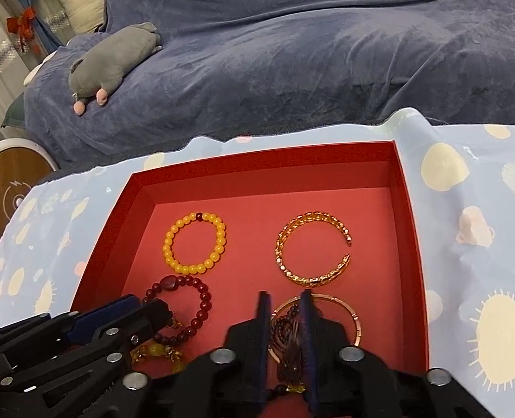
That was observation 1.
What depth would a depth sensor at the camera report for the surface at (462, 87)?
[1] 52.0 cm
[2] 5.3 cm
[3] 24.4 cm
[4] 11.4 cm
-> [1]
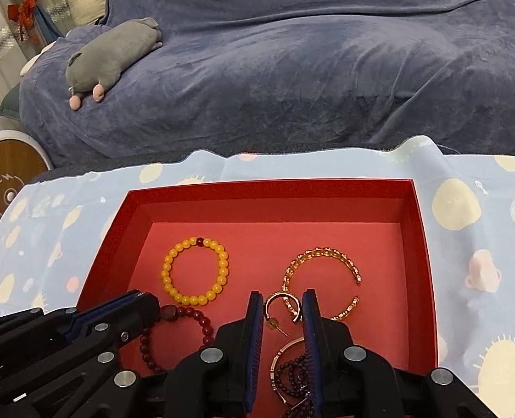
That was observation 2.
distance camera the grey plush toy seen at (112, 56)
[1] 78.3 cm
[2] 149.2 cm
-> [1]
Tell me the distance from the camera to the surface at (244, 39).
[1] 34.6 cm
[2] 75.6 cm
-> [2]
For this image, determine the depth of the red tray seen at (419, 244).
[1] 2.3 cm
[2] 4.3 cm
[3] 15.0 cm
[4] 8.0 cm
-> [3]
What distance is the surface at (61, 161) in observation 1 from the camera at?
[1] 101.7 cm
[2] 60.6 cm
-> [1]
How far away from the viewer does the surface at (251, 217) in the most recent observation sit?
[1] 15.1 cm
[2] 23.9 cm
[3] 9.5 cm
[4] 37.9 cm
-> [2]
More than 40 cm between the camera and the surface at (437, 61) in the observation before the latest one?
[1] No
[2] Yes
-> [2]
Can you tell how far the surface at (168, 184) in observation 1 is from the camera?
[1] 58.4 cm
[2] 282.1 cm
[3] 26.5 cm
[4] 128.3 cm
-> [3]
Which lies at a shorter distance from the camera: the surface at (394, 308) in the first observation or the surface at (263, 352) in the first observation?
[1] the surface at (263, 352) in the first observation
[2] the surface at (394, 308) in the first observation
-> [1]
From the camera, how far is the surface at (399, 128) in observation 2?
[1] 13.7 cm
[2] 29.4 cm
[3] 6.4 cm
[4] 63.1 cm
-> [4]
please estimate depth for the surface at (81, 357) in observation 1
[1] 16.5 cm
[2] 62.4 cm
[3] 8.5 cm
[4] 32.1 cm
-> [3]
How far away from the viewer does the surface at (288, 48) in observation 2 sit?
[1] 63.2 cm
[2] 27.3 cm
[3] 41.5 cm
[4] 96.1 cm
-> [1]
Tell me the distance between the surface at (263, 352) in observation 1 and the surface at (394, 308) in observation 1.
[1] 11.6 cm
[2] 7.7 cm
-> [1]
